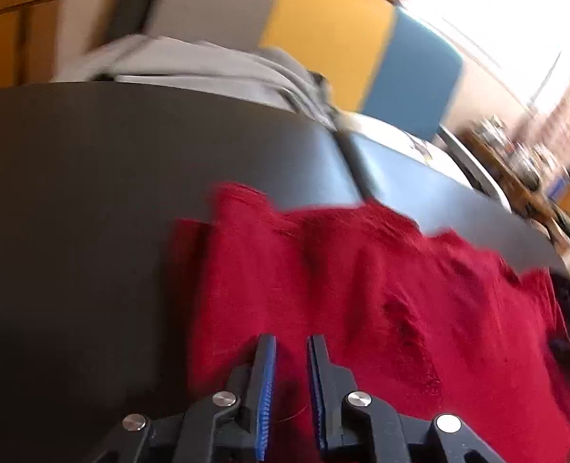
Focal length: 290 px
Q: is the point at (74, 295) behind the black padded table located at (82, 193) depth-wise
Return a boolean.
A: False
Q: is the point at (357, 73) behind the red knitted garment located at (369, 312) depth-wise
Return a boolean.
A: True
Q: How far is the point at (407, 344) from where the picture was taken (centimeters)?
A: 15.1 cm
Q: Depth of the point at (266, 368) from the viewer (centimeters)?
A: 9.1 cm
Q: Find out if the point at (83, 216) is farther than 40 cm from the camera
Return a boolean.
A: False
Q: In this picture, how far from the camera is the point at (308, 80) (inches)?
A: 30.4 in
